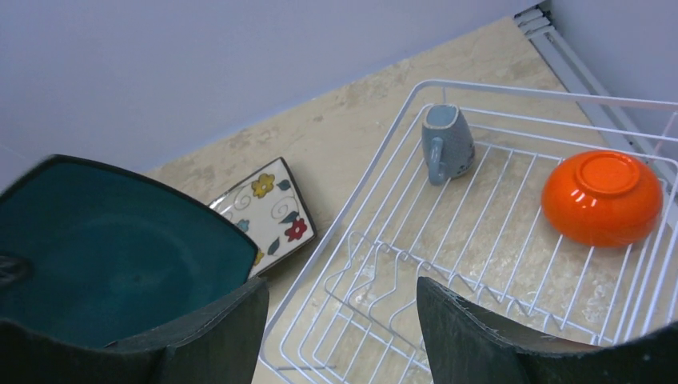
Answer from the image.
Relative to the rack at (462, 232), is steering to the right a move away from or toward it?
toward
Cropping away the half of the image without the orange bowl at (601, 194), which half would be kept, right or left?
right
